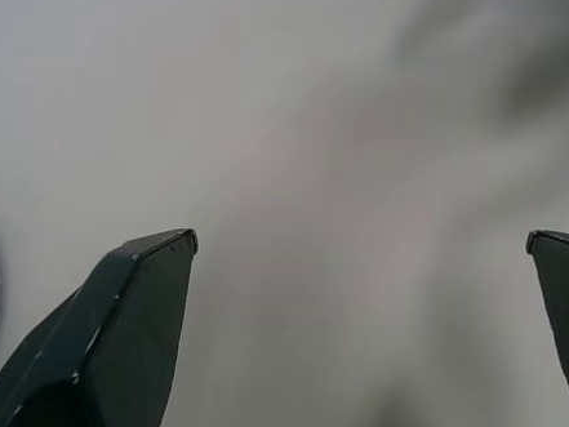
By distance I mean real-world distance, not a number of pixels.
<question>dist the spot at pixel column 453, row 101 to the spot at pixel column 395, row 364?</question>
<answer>Approx. 12.0 centimeters.</answer>
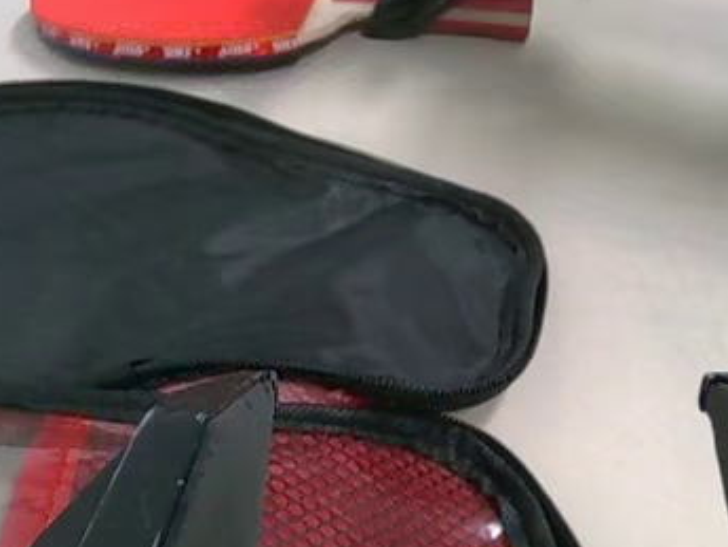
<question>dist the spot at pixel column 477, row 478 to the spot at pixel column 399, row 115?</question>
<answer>Approx. 20.3 centimeters.</answer>
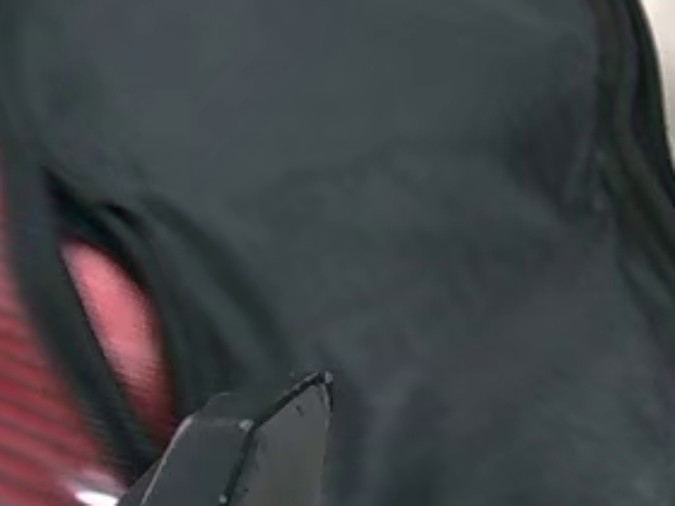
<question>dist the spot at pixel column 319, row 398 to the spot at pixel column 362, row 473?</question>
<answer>Approx. 9.1 centimeters.</answer>
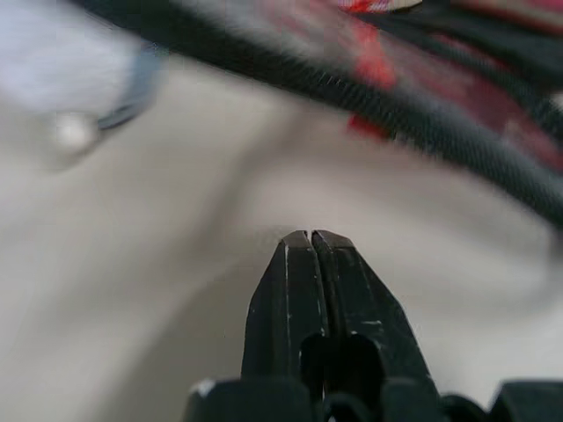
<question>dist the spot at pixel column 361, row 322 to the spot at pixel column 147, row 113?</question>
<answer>Approx. 13.7 centimeters.</answer>
